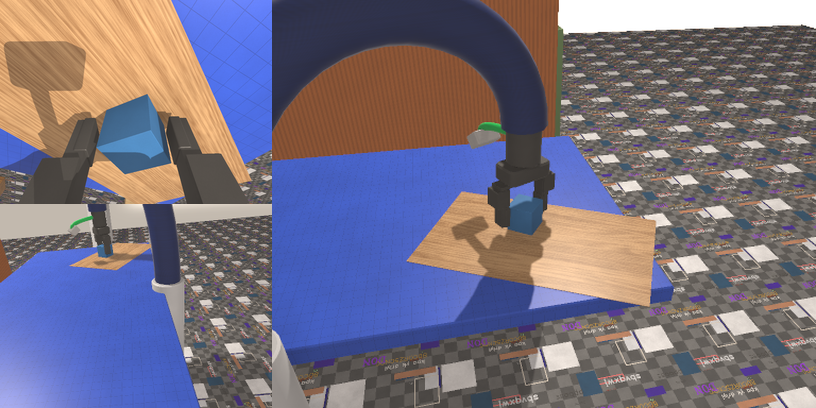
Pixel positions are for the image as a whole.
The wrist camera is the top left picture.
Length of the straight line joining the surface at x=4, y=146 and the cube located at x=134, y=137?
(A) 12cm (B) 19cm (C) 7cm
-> B
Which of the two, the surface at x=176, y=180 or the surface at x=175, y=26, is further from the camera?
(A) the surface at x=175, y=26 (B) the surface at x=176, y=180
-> B
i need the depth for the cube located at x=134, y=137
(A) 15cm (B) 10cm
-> B
